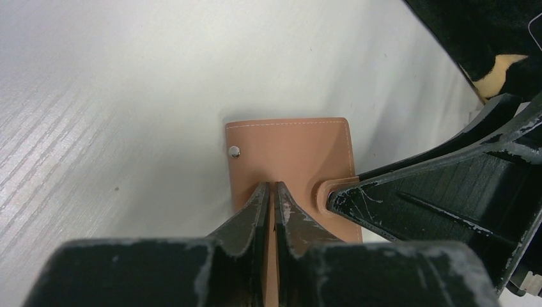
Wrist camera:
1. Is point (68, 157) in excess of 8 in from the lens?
no
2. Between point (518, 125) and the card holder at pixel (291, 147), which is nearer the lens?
point (518, 125)
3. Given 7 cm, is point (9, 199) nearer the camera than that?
no
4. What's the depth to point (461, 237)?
13 cm
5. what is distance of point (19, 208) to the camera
11 cm
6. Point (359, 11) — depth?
22 cm
